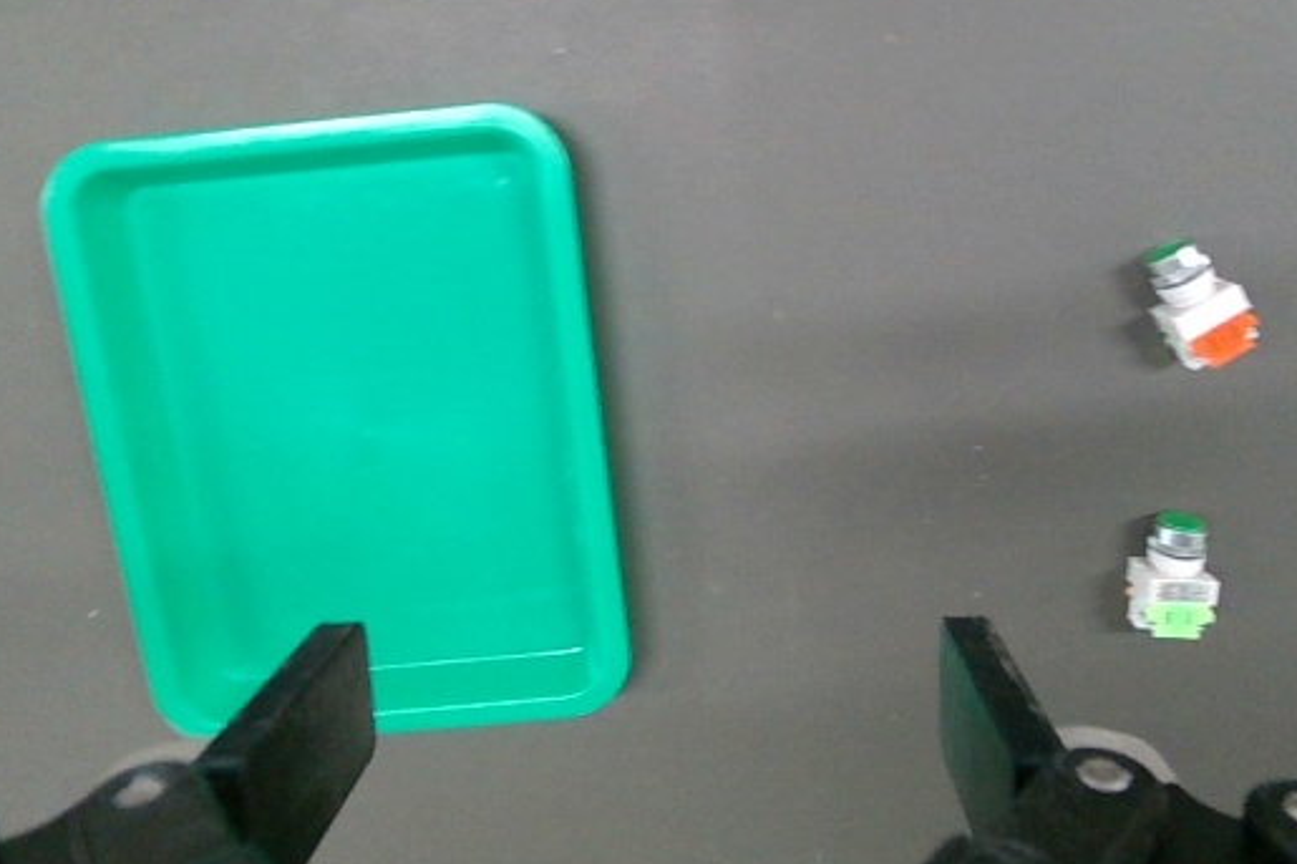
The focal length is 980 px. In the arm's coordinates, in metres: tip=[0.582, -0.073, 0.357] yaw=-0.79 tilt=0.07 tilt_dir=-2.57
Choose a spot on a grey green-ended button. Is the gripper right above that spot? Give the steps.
Grey green-ended button: at (1174, 578)
Going straight down, the gripper lands at: (711, 327)
Offset right in the image ≈ 0.246 m
Offset up in the image ≈ -0.138 m
Image right, in the arm's axes = (cos(yaw), sin(yaw)) = (cos(-0.79), sin(-0.79)) = (0.704, -0.710)
Image up, in the arm's axes = (-sin(yaw), cos(yaw)) = (0.710, 0.704)
Move = offset right * image right + offset up * image up = 0.246 * (0.704, -0.710) + (-0.138) * (0.710, 0.704) = (0.075, -0.272) m
New position = tip + move = (0.582, -0.073) + (0.075, -0.272) = (0.657, -0.345) m
Distance to move = sqrt(0.075^2 + (-0.272)^2) = 0.282 m
Lined up (within 0.02 m)? 0.282 >= 0.02, so no
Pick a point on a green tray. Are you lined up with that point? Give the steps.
Green tray: at (333, 404)
Going straight down, the gripper lands at: (711, 327)
Offset right in the image ≈ -0.207 m
Offset up in the image ≈ -0.038 m
Image right, in the arm's axes = (cos(yaw), sin(yaw)) = (cos(-0.79), sin(-0.79)) = (0.704, -0.710)
Image up, in the arm's axes = (-sin(yaw), cos(yaw)) = (0.710, 0.704)
Move = offset right * image right + offset up * image up = -0.207 * (0.704, -0.710) + (-0.038) * (0.710, 0.704) = (-0.173, 0.120) m
New position = tip + move = (0.582, -0.073) + (-0.173, 0.120) = (0.409, 0.047) m
Distance to move = sqrt((-0.173)^2 + 0.120^2) = 0.211 m
Lined up (within 0.02 m)? 0.211 >= 0.02, so no
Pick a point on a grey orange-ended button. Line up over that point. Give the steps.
Grey orange-ended button: at (1205, 313)
Going straight down, the gripper lands at: (711, 327)
Offset right in the image ≈ 0.251 m
Offset up in the image ≈ 0.006 m
Image right, in the arm's axes = (cos(yaw), sin(yaw)) = (cos(-0.79), sin(-0.79)) = (0.704, -0.710)
Image up, in the arm's axes = (-sin(yaw), cos(yaw)) = (0.710, 0.704)
Move = offset right * image right + offset up * image up = 0.251 * (0.704, -0.710) + 0.006 * (0.710, 0.704) = (0.181, -0.174) m
New position = tip + move = (0.582, -0.073) + (0.181, -0.174) = (0.763, -0.247) m
Distance to move = sqrt(0.181^2 + (-0.174)^2) = 0.251 m
Lined up before the move (within 0.02 m)? 0.251 >= 0.02, so no
